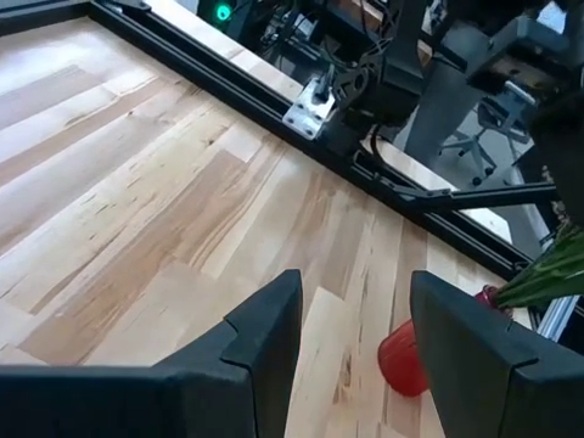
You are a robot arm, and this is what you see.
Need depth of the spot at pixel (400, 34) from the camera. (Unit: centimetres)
Maybe 45.2 centimetres.
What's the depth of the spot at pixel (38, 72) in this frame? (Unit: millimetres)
Approximately 422 millimetres.
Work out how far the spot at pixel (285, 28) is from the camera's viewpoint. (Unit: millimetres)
Estimated at 2308 millimetres.
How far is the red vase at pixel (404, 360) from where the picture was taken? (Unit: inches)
The depth is 13.5 inches.
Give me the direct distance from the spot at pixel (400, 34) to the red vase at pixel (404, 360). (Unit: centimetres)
Around 36.0 centimetres.
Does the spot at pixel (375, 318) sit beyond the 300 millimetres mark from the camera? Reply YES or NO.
YES
